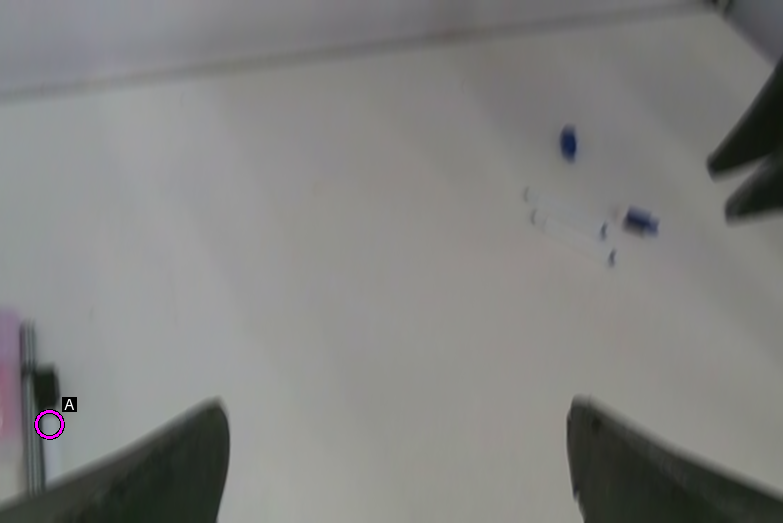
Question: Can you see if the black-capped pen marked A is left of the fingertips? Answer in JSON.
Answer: {"estimate": true}

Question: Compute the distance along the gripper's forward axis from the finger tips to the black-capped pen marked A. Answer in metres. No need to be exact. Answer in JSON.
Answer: {"estimate_m": 0.13}

